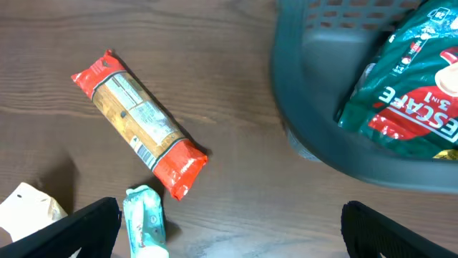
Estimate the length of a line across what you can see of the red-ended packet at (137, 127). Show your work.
Actual span: about 8.1 cm
Opposite edges: (124, 139), (160, 108)
Apparent span = sqrt((160 - 124)^2 + (139 - 108)^2) = 48 px
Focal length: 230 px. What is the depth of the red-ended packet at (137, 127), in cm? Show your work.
Depth = focal length * actual span / apparent span = 230 * 8.1 / 48 = 38.8 cm
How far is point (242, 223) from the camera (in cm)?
37.9
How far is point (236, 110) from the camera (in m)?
0.424
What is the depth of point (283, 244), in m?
0.368
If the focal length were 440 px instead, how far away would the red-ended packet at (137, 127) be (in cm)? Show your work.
Depth = focal length * actual span / apparent span = 440 * 8.1 / 48 = 74.2 cm
